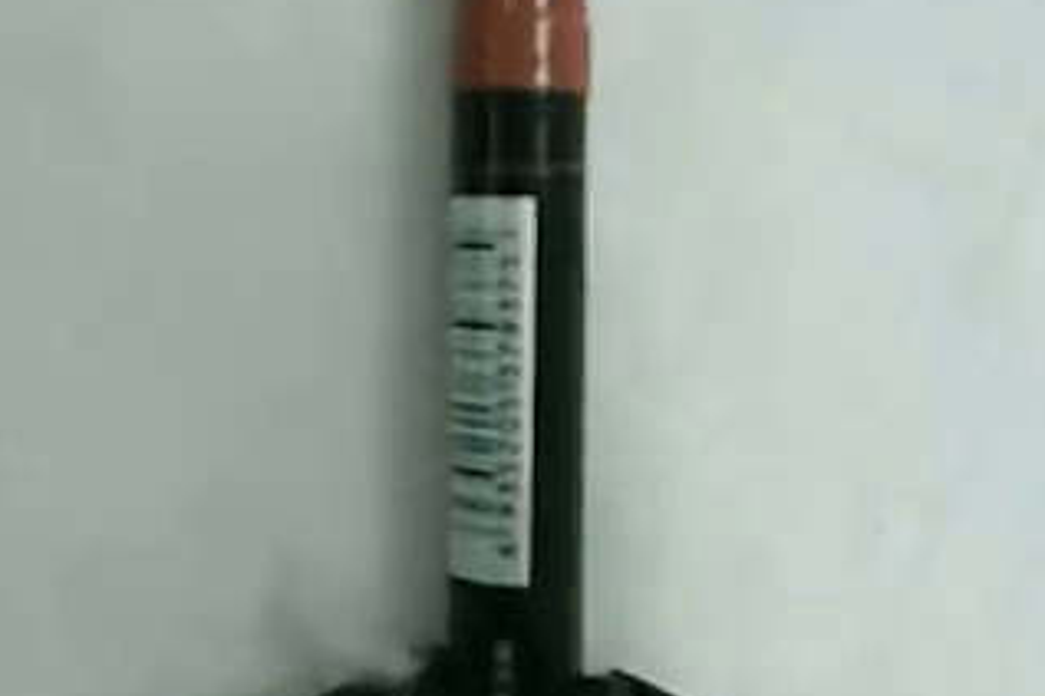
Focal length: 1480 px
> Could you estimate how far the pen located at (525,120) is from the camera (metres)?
0.125 metres
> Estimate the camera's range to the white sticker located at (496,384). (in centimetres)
12.7 centimetres
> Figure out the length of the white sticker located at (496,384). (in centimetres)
3.3 centimetres
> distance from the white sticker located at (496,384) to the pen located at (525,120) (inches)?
0.9 inches
